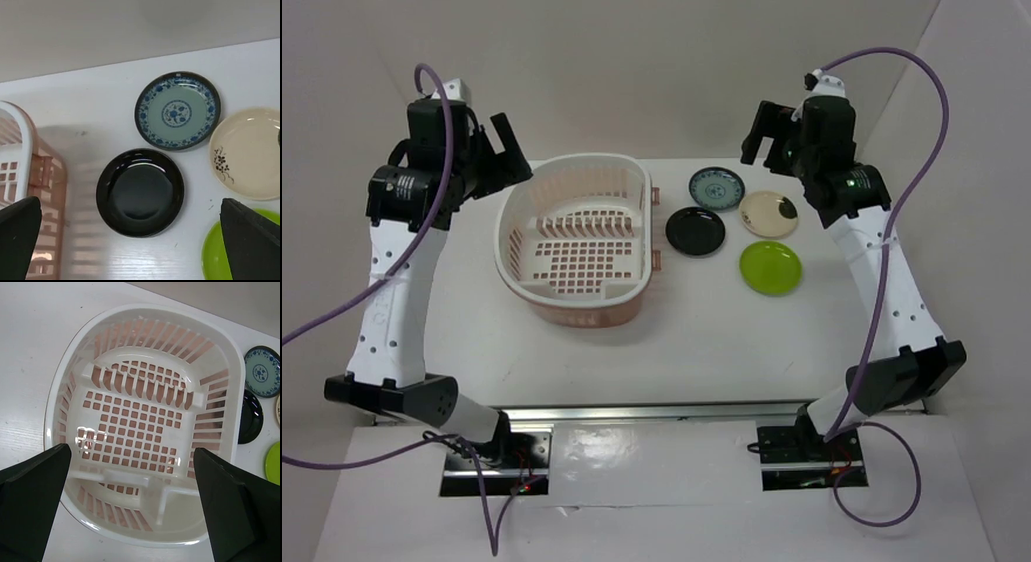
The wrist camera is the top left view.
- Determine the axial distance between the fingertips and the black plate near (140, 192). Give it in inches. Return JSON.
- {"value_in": 8.8}
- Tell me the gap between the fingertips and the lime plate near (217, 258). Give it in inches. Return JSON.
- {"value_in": 14.1}
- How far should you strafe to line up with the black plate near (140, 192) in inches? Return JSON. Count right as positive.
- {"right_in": 0.1}
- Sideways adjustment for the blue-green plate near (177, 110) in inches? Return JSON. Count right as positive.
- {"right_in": 2.6}
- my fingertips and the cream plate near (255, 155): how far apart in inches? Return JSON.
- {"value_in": 15.8}
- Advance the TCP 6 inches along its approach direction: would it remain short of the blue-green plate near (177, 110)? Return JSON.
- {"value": true}
